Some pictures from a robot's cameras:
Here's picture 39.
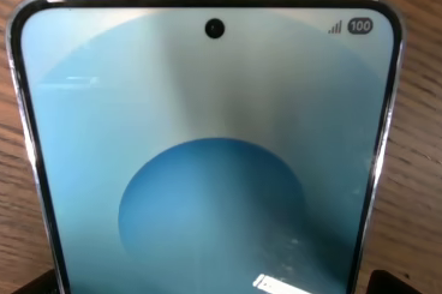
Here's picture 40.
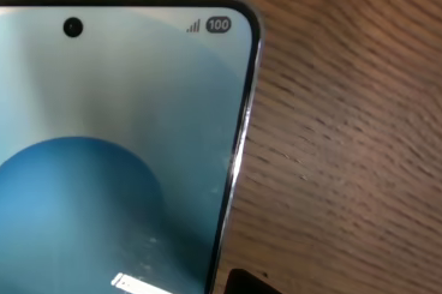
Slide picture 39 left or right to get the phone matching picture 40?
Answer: Left.
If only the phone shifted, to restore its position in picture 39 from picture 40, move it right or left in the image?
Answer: Right.
